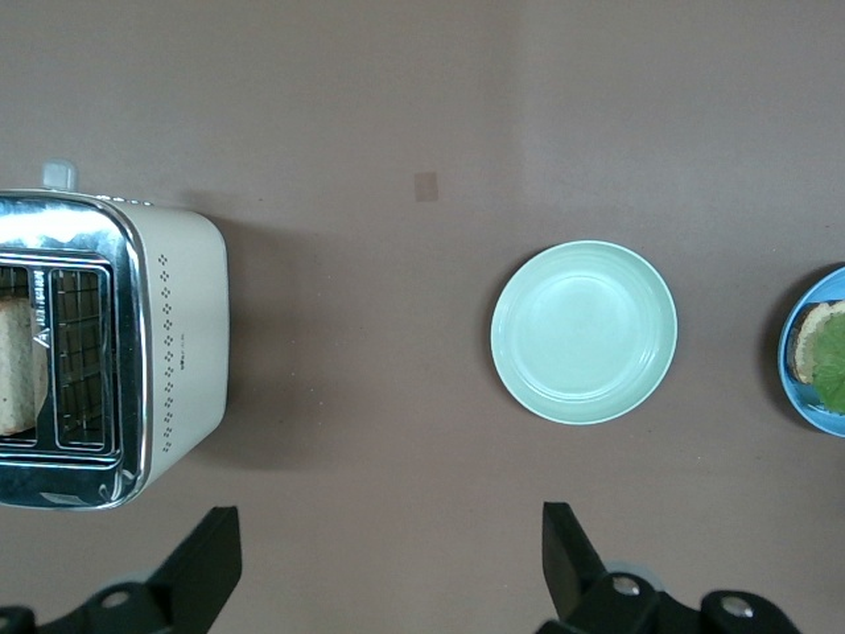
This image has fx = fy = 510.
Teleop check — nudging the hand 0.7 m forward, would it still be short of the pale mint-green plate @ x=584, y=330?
no
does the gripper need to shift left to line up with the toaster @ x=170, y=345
yes
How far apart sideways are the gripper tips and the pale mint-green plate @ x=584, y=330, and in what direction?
right by 0.182 m
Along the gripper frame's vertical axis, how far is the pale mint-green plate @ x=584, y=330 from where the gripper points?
up by 0.018 m
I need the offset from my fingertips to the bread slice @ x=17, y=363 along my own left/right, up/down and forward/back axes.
left by 0.303 m, up by 0.011 m, forward by 0.225 m
